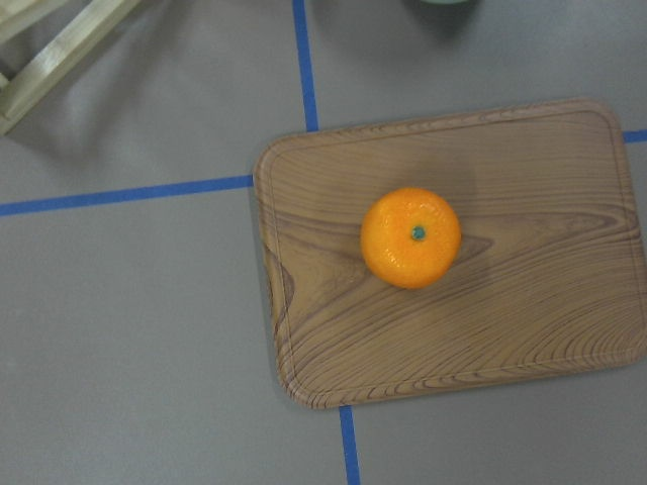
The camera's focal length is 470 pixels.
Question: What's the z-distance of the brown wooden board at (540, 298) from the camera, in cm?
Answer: Roughly 37.9 cm from the viewpoint.

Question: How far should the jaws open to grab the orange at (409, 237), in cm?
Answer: The orange at (409, 237): about 6.9 cm.

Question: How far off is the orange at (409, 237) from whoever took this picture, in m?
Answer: Close to 0.326 m.

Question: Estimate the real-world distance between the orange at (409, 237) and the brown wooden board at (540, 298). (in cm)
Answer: Around 13.5 cm.

